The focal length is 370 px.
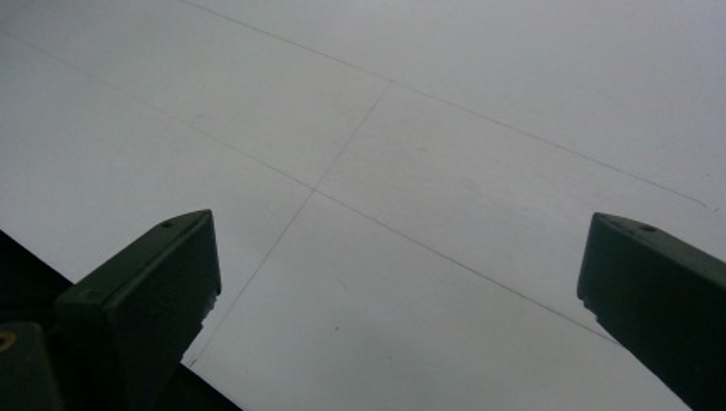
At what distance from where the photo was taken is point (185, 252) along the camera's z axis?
0.253 ft

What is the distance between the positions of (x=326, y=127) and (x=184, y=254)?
6.62 inches

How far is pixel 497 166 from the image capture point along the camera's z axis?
21.4cm

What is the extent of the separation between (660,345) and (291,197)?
17.5cm

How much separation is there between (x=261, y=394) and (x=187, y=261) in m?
0.120

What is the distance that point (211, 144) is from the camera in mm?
232

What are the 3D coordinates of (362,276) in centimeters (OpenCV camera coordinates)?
(0.0, 3.7, 19.1)

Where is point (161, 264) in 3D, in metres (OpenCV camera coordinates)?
(-0.037, 0.011, 0.068)

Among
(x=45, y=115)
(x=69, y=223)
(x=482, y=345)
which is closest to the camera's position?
(x=482, y=345)

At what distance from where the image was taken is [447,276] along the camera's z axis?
18.9 centimetres

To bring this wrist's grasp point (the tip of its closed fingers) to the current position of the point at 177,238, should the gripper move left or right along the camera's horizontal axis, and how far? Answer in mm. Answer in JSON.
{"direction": "left", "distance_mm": 47}

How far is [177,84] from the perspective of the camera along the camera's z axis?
0.255 metres

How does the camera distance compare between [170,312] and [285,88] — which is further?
[285,88]

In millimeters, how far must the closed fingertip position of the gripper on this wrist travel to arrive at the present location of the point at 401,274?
84

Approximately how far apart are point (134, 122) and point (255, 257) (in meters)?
0.132

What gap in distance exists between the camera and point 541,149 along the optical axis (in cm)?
21.7

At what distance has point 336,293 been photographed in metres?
0.188

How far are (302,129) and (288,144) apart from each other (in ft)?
0.045

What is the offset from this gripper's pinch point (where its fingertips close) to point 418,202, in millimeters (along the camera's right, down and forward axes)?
(22, -8, 95)

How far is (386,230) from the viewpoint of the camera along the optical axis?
20.1 cm

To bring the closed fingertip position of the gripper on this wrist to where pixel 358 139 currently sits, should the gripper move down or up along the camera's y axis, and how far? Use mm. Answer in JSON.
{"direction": "up", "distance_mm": 47}

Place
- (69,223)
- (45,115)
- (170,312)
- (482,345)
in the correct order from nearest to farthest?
(170,312), (482,345), (69,223), (45,115)

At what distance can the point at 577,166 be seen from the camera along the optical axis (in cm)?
21.1

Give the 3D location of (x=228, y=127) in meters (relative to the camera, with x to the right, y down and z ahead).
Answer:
(-0.085, -0.049, 0.237)

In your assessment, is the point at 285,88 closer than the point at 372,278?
No

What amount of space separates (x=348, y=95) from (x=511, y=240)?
135 millimetres

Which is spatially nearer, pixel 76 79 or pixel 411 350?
pixel 411 350
